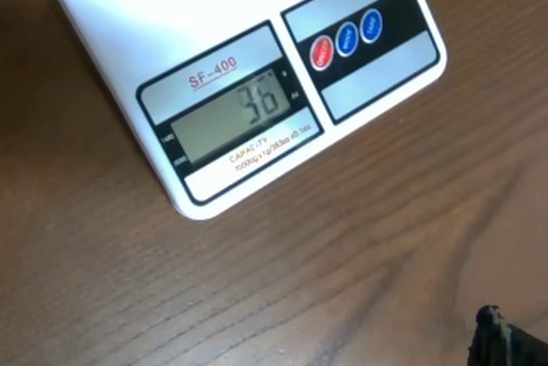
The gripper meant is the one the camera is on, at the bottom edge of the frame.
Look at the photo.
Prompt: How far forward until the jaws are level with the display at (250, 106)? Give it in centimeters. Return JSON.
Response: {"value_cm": 14.6}

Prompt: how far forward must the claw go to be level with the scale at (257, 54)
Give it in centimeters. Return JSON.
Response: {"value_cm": 15.7}

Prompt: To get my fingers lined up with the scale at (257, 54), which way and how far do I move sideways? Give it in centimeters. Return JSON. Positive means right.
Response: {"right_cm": 1.8}

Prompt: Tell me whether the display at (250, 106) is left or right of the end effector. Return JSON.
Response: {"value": "right"}

